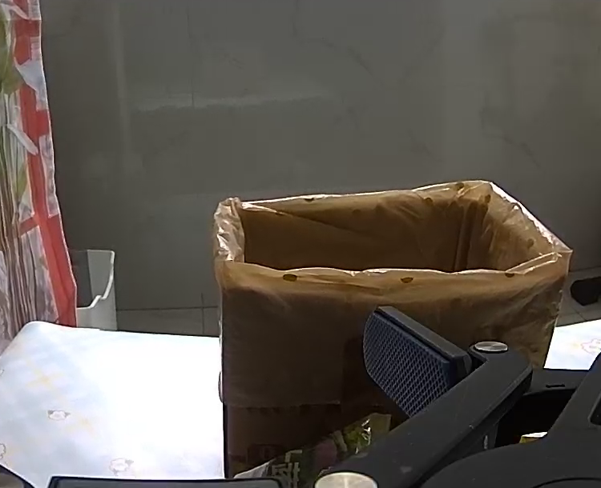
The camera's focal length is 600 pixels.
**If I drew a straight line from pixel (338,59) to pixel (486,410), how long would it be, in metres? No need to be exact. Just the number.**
1.7

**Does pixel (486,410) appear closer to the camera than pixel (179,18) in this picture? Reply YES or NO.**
YES

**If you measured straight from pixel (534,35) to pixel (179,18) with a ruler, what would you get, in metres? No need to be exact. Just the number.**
1.1

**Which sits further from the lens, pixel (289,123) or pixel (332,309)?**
pixel (289,123)

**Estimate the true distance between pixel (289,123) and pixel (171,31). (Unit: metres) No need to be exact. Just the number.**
0.4

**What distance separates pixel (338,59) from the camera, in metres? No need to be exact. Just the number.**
1.7

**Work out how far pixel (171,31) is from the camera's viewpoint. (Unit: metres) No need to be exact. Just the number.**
1.5

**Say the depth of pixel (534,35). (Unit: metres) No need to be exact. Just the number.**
1.7

